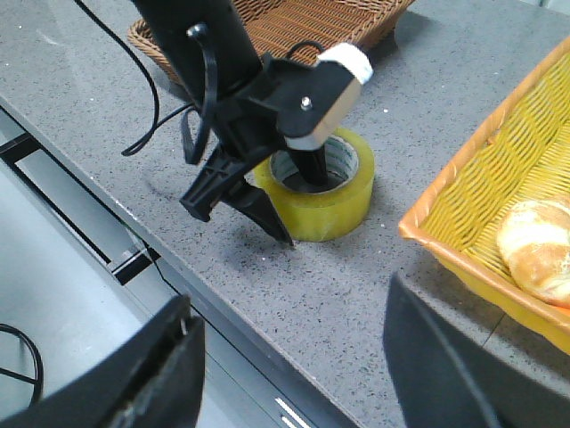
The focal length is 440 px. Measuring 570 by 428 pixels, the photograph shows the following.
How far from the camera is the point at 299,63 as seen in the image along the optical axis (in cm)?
28.3

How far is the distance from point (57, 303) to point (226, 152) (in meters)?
1.256

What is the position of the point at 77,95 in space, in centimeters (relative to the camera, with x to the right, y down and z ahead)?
(-26.3, -13.8, 56.6)

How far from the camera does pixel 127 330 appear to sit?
127.3cm

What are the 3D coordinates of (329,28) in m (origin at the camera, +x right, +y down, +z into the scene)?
(0.065, -0.242, 0.611)

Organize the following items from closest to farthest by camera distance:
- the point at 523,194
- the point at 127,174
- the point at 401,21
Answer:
the point at 523,194 < the point at 127,174 < the point at 401,21

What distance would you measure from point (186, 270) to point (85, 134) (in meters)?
0.235

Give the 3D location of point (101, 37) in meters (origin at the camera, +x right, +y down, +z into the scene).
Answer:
(-0.271, -0.250, 0.664)

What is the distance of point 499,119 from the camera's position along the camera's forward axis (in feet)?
1.297

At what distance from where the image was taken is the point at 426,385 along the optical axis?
0.086 m

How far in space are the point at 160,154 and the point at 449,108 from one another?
33.0 cm

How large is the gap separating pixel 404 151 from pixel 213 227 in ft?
0.707

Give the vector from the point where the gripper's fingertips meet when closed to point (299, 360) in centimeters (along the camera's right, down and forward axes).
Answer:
(1.0, 8.4, 20.8)

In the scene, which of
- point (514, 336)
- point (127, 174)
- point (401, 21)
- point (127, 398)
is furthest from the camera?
point (401, 21)

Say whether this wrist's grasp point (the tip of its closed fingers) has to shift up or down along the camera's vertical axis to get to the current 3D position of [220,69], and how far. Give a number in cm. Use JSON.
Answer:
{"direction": "up", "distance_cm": 11.5}

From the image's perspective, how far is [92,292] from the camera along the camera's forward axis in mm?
1364

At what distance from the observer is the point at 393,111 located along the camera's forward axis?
19.98 inches

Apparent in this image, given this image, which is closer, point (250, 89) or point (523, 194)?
point (250, 89)

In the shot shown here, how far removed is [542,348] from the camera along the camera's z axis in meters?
0.319

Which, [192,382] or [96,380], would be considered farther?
[192,382]

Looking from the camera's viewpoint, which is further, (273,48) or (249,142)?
(273,48)

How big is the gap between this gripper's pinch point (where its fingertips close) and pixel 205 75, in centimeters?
19.7

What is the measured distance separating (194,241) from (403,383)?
0.321m

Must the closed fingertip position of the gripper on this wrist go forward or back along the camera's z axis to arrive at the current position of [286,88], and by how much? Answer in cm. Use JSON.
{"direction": "forward", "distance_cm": 15.8}

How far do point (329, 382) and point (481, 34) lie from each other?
0.515 m

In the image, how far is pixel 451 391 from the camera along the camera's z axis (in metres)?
0.073

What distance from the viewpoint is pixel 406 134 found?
1.578 feet
